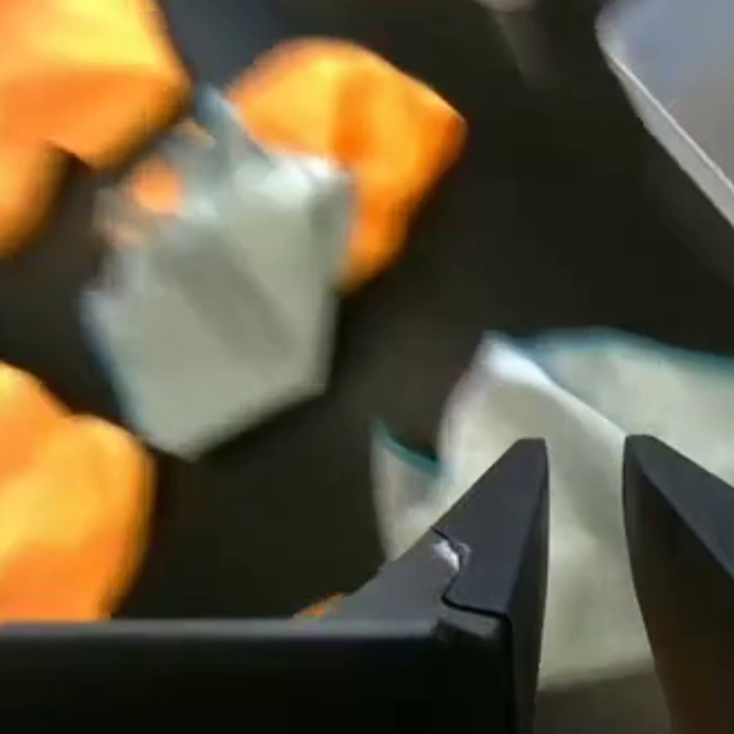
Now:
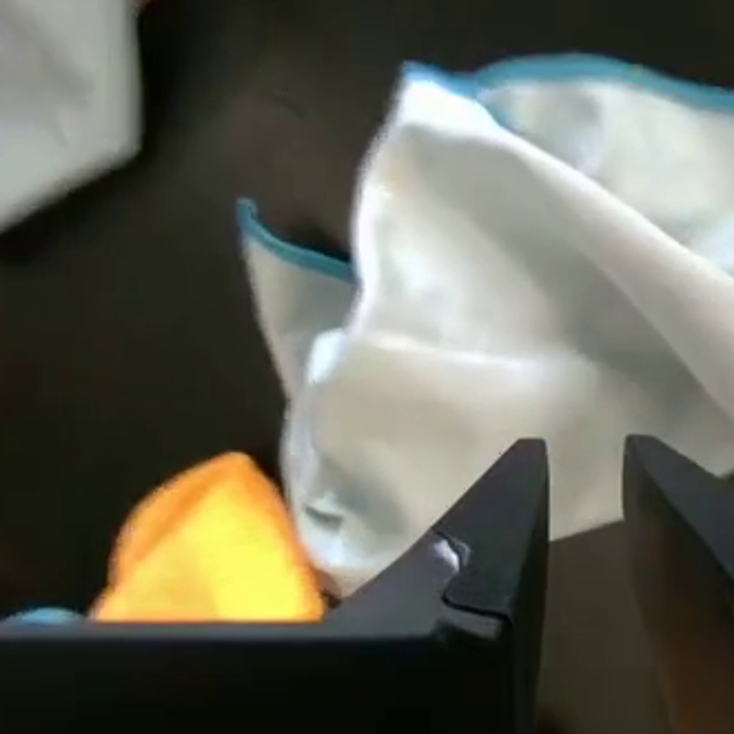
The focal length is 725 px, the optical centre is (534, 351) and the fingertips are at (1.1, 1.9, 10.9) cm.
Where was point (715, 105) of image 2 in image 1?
[693, 363]
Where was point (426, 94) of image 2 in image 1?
[499, 351]
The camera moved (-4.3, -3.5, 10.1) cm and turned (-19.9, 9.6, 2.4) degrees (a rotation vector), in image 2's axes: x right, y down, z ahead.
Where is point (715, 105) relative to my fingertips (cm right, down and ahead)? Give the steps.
In image 1: (693, 363)
Lens distortion: small
Without the rotation = (693, 363) rotated by (19.9, -9.6, -2.4) degrees = (568, 100)
Shift in x = 568 - 715 = -147 px
Pixels from centre = 568 - 534 = 34 px
Depth = (focal length * move right - pixels from centre * move ahead) / shift = (725 * (-4.3) - 34 * 10.1) / (-147) = (-3117.5 - 343.4) / (-147) = -3460.9 / (-147) = 23.5 cm
Right of the camera = (x - centre x) * depth / focal length = (715 - 534) * 23.5 / 725 = 5.9 cm
Down from the camera = (y - centre y) * depth / focal length = (105 - 351) * 23.5 / 725 = -8.0 cm
From the fingertips = (right, down, depth) - fingertips = (5.9, -8.0, 23.5) - (1.1, 1.9, 10.9) = (4.8, -9.9, 12.6) cm
Would closing now pinch that exact spot? no
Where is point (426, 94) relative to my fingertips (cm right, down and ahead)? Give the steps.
In image 1: (499, 351)
Lens distortion: small
Without the rotation = (499, 351) rotated by (19.9, -9.6, -2.4) degrees = (362, 89)
Shift in x = 362 - 426 = -64 px
Pixels from centre = 362 - 534 = -172 px
Depth = (focal length * move right - pixels from centre * move ahead) / shift = (725 * (-4.3) - (-172) * 10.1) / (-64) = (-3117.5 - (-1737.2)) / (-64) = -1380.3 / (-64) = 21.6 cm
Right of the camera = (x - centre x) * depth / focal length = (426 - 534) * 21.6 / 725 = -3.2 cm
Down from the camera = (y - centre y) * depth / focal length = (94 - 351) * 21.6 / 725 = -7.7 cm
From the fingertips = (right, down, depth) - fingertips = (-3.2, -7.7, 21.6) - (1.1, 1.9, 10.9) = (-4.3, -9.6, 10.7) cm
Would closing now pinch that exact spot? no
